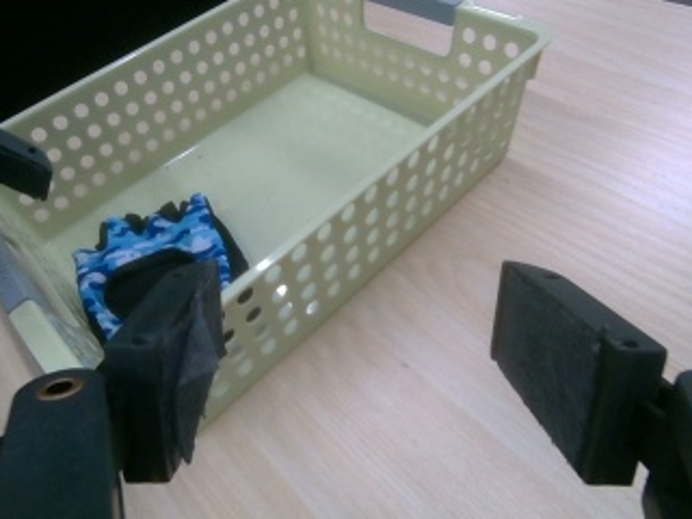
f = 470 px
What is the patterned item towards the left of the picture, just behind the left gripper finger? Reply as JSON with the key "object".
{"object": "glove"}

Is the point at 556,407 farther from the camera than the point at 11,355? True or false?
False

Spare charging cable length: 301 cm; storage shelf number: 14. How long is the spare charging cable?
The spare charging cable is 301 cm long.

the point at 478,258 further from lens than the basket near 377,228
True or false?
True

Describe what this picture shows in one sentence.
A pale green plastic basket with round holes in its sides holds a blue camouflage and black glove, with black gripper fingers in the foreground.

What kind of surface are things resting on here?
They are resting on a light surface with a wood grain.

